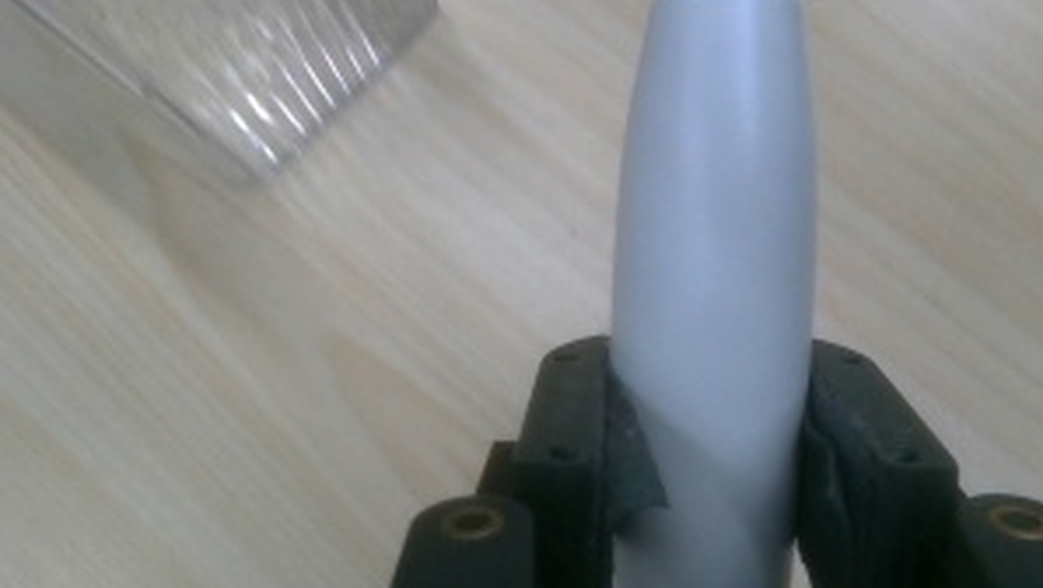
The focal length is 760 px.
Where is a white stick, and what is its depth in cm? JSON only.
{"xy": [715, 257], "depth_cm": 8.3}
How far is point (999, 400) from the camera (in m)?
0.207
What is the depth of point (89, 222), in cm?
21.1
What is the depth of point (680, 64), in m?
0.082
